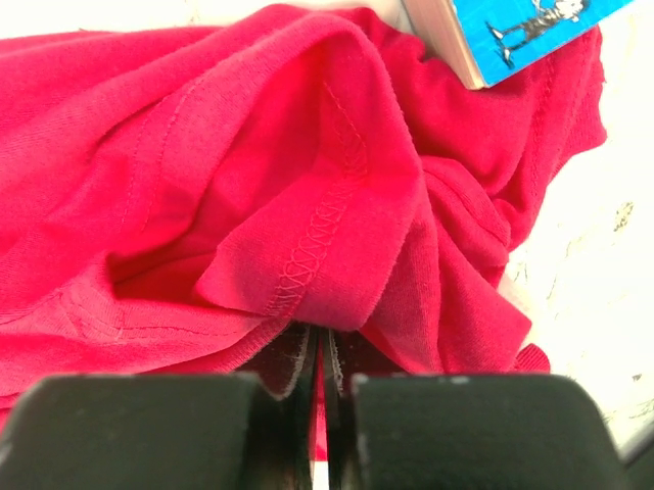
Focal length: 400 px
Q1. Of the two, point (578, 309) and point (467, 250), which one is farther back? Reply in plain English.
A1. Ranking point (578, 309) and point (467, 250) by depth, the farther comes out as point (578, 309).

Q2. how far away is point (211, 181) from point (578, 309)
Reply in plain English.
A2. Point (211, 181) lies at a distance from point (578, 309) of about 16.3 cm.

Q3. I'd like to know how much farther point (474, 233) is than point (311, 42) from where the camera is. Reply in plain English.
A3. The depth of point (474, 233) minus the depth of point (311, 42) comes out to 2.4 cm.

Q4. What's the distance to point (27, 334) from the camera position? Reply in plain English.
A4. In camera coordinates, point (27, 334) has a depth of 12.2 cm.

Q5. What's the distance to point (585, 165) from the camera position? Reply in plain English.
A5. The depth of point (585, 165) is 14.5 cm.

